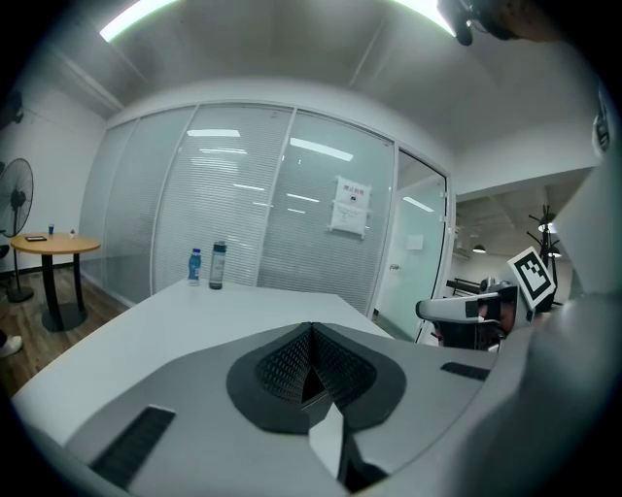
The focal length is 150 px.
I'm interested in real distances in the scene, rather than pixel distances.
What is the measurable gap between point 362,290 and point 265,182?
1.27 meters

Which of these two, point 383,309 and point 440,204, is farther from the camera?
point 383,309

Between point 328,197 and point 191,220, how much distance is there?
1200mm

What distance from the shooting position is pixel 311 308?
28.43 inches

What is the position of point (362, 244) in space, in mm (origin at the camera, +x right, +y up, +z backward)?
(463, 53, -1269)

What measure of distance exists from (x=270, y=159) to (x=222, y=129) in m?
0.64

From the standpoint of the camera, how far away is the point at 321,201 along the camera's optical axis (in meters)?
1.20

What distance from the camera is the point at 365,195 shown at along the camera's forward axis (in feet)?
4.10

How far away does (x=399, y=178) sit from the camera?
4.606ft

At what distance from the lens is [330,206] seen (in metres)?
1.21

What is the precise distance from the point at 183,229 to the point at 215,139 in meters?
0.89

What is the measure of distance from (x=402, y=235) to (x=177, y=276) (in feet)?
8.23

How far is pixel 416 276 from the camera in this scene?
64.39 inches

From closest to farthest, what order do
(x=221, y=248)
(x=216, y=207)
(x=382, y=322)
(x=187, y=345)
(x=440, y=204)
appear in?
(x=187, y=345) < (x=221, y=248) < (x=216, y=207) < (x=440, y=204) < (x=382, y=322)

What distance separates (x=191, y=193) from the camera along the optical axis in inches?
40.51

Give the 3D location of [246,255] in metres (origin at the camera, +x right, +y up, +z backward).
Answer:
(-0.521, -0.046, -1.120)

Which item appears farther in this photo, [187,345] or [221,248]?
[221,248]

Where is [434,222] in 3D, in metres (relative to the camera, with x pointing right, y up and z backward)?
(1.543, 0.342, -1.498)

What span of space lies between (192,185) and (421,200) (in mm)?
2442

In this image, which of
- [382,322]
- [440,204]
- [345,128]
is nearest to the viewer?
[345,128]

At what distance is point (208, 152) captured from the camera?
3.380ft

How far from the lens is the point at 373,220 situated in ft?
4.18

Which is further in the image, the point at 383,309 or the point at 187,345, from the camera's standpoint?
the point at 383,309
